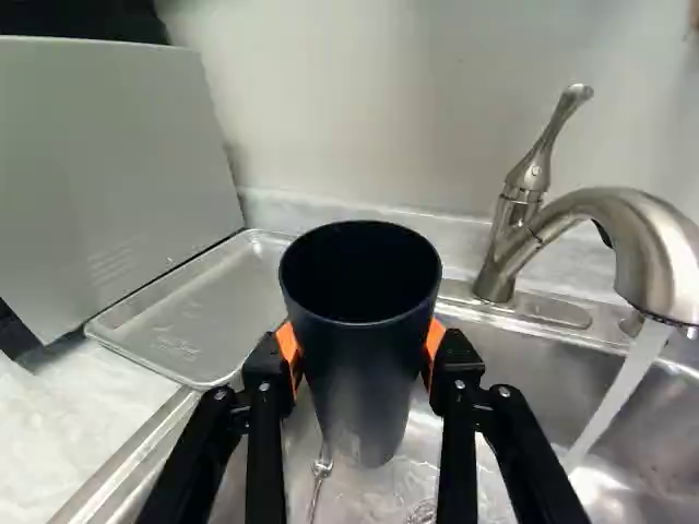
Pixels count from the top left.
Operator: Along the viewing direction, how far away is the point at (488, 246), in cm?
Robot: 34.5 centimeters
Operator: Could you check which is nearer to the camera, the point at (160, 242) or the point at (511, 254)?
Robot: the point at (511, 254)
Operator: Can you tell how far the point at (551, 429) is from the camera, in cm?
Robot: 37.1 centimeters
